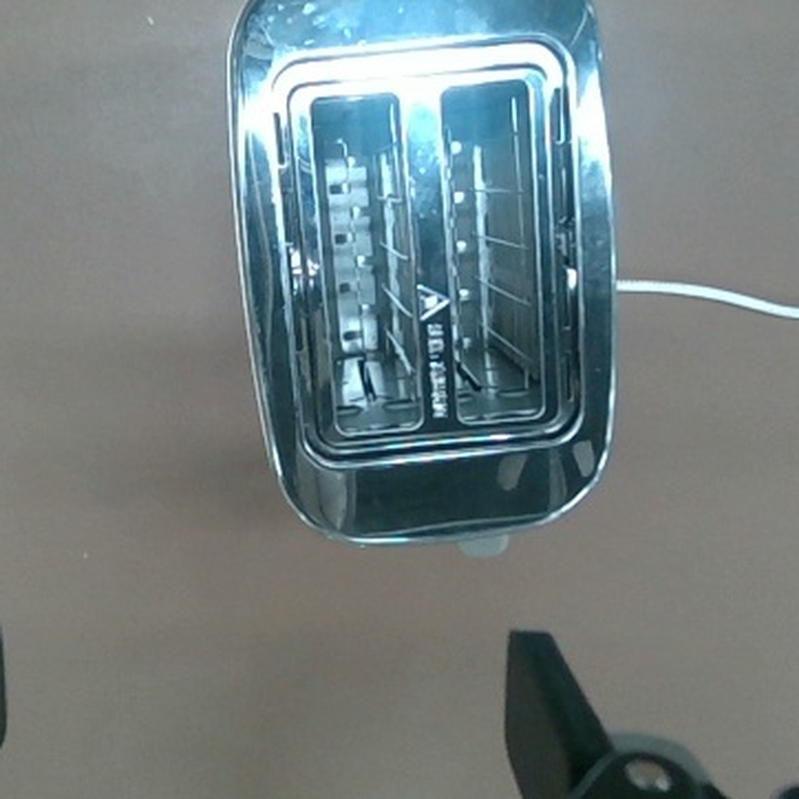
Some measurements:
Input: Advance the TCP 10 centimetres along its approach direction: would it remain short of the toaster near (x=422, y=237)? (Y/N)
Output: Y
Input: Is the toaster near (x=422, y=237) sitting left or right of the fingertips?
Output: Should be right.
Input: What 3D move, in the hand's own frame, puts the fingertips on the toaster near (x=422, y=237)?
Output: The gripper should go 5.5 centimetres right, 7.9 centimetres up and 19.5 centimetres forward.
